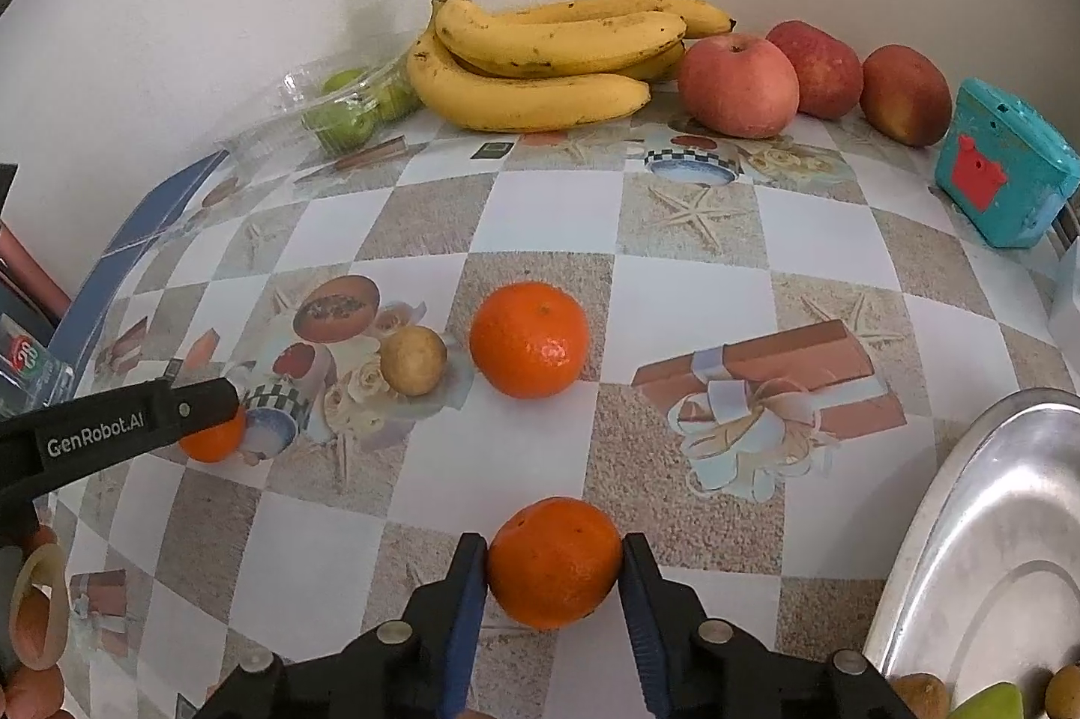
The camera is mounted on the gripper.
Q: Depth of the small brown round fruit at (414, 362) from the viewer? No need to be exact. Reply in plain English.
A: From where the picture was taken, the small brown round fruit at (414, 362) is about 16 cm away.
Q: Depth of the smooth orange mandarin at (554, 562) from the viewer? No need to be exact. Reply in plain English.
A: From where the picture was taken, the smooth orange mandarin at (554, 562) is about 10 cm away.
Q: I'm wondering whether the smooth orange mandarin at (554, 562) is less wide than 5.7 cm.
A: Yes.
